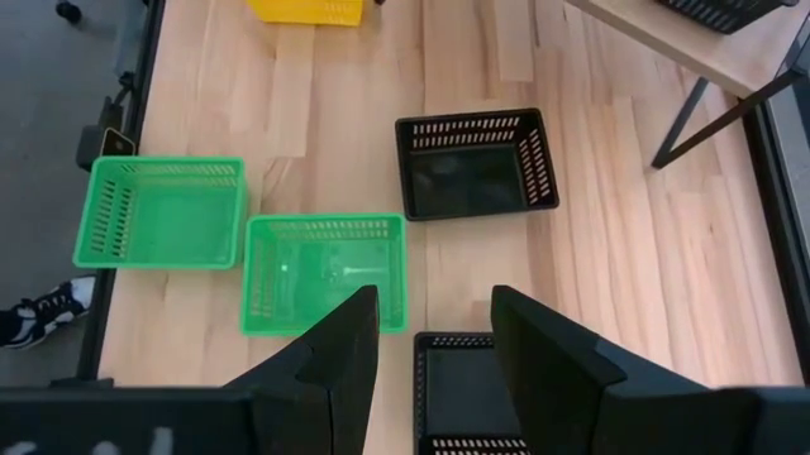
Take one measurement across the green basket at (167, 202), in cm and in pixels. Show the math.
True size: about 15.4 cm
Edge pixels: (84, 212), (245, 214)
Size in the image = sqrt((245 - 84)^2 + (214 - 212)^2) = 161 px
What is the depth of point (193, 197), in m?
0.453
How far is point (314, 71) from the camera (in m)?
0.501
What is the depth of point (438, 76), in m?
0.503
